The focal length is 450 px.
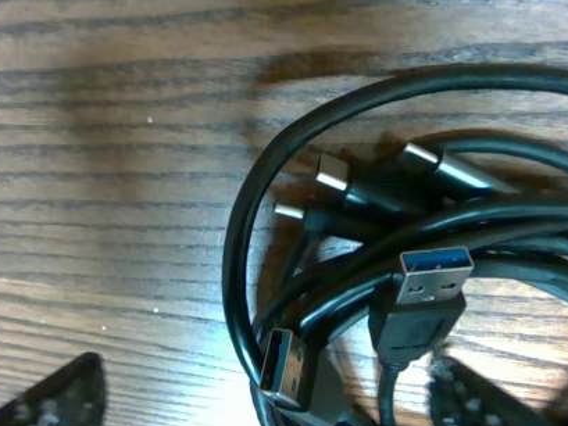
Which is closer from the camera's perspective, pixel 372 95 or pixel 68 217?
pixel 372 95

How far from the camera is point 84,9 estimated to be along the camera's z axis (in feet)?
0.298

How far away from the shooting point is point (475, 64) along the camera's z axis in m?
0.091

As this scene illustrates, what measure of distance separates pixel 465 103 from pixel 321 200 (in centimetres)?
3.7

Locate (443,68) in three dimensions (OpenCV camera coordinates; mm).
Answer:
(32, -29, 91)

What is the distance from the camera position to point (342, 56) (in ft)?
0.305

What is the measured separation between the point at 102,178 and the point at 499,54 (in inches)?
3.65

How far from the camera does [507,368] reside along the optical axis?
0.443ft

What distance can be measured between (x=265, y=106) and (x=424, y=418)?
0.069m

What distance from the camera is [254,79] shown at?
96 millimetres

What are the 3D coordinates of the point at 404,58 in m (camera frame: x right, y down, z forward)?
(0.025, -0.031, 0.093)

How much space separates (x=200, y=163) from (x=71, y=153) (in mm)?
32

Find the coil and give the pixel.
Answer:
(478, 260)

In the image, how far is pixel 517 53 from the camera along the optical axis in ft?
0.300

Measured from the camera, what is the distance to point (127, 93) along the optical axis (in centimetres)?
9.9

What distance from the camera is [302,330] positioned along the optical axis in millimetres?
99

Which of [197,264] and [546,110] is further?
[197,264]
